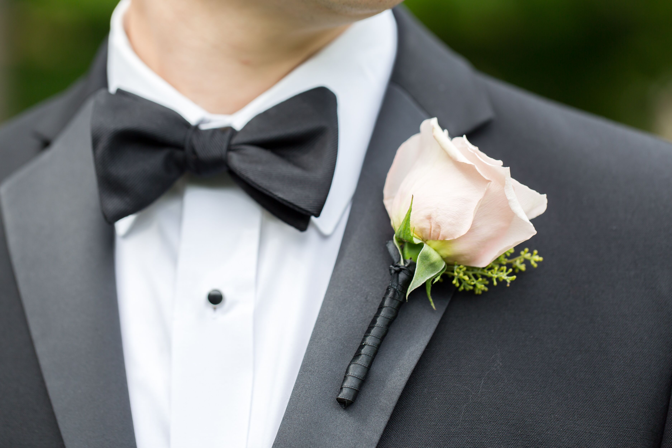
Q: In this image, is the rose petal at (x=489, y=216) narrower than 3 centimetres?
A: no
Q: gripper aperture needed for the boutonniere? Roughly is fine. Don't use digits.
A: seven centimetres
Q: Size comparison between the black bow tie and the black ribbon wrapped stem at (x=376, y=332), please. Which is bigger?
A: the black bow tie
